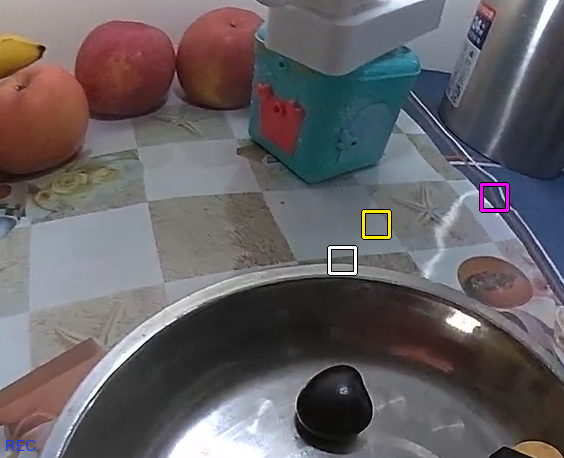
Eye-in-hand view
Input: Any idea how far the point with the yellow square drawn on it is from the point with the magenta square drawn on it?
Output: roughly 4.3 inches
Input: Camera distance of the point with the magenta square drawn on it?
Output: roughly 12.8 inches
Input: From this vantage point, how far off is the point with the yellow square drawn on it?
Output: roughly 10.9 inches
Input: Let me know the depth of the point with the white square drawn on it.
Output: roughly 9.8 inches
